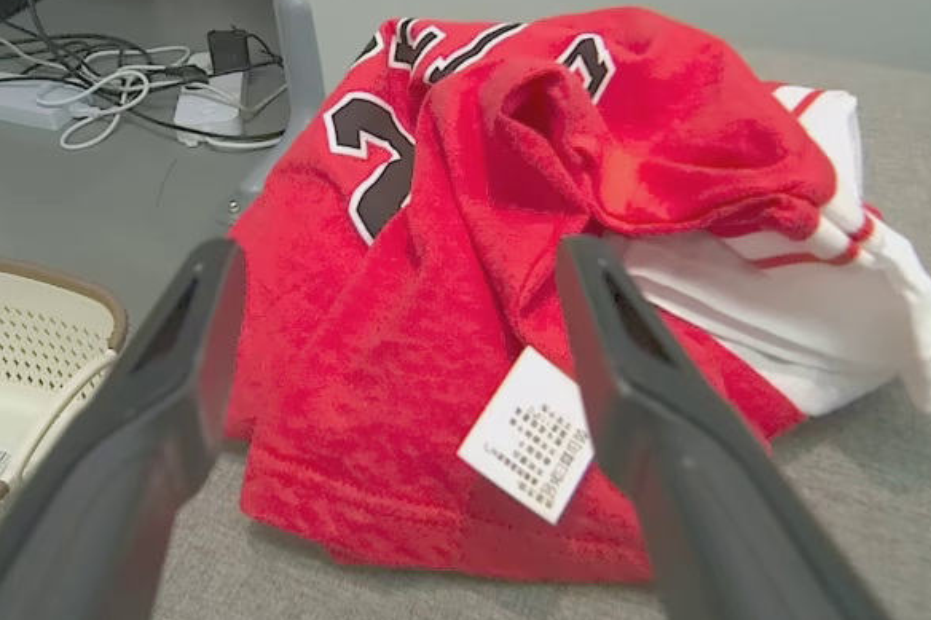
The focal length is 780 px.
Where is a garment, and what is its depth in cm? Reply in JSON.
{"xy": [515, 134], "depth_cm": 19.6}
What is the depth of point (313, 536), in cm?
19.6
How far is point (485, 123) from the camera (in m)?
0.203
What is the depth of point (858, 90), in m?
0.389
